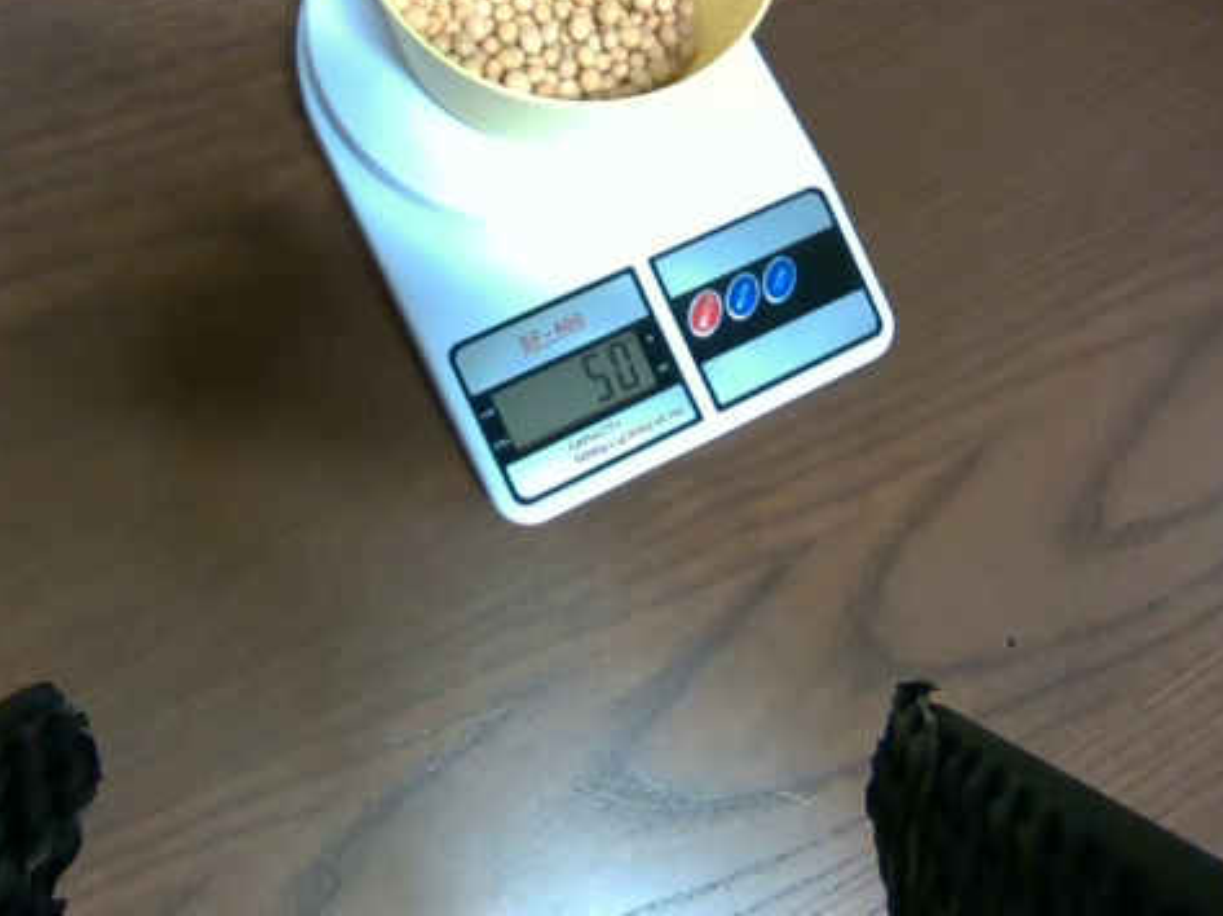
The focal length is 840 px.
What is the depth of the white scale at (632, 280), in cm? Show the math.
Real size ≈ 15.1 cm
Edges: (383, 273), (778, 88)
Apparent size = √((778 − 383)² + (273 − 88)²) = 436 px
Distance from the camera = focal length × real size / apparent size = 840 × 15.1 / 436 = 29.1 cm
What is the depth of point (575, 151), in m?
0.258
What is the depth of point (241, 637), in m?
0.265
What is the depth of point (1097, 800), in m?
0.072
